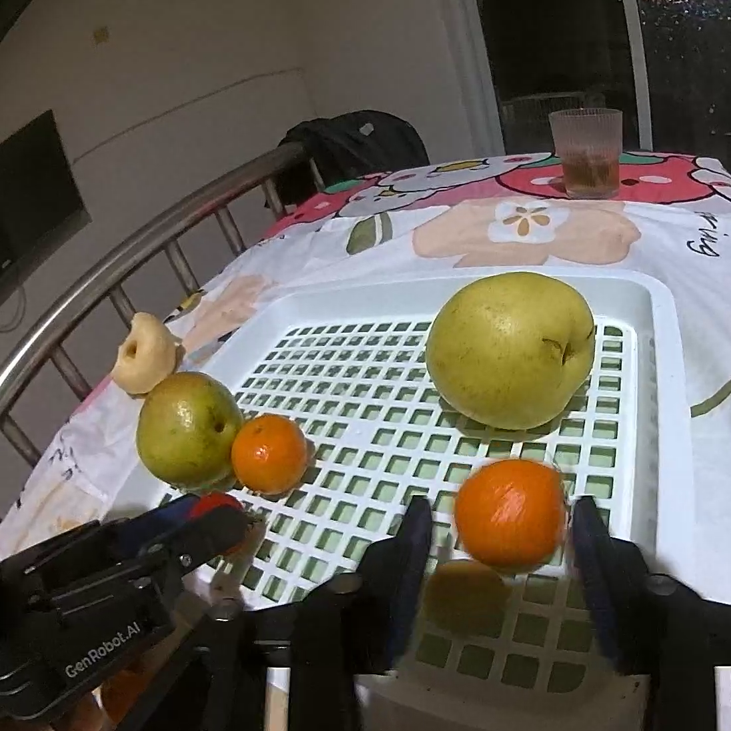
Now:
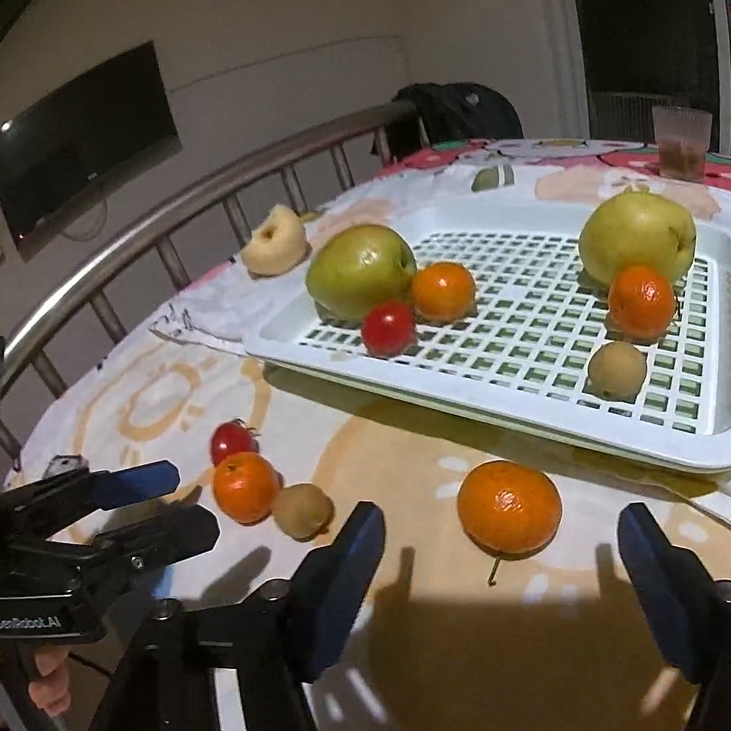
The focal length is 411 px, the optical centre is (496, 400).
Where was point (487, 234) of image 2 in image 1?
[345, 326]
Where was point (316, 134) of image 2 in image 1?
[196, 200]
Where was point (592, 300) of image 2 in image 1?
[456, 438]
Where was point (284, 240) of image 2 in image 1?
[146, 356]
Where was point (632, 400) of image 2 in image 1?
[496, 632]
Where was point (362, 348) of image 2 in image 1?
hidden
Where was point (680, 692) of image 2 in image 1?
out of view
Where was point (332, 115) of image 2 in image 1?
[238, 161]
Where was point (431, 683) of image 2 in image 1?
out of view
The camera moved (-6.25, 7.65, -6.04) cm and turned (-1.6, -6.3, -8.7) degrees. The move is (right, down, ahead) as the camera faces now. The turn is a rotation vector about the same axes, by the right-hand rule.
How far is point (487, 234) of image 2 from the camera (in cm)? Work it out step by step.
Same point in image 1: (345, 326)
Lens distortion: too large to triangulate
Depth ≈ 36.0 cm
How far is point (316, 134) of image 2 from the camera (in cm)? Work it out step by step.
Same point in image 1: (196, 200)
Lens distortion: too large to triangulate
Depth ≈ 62.4 cm
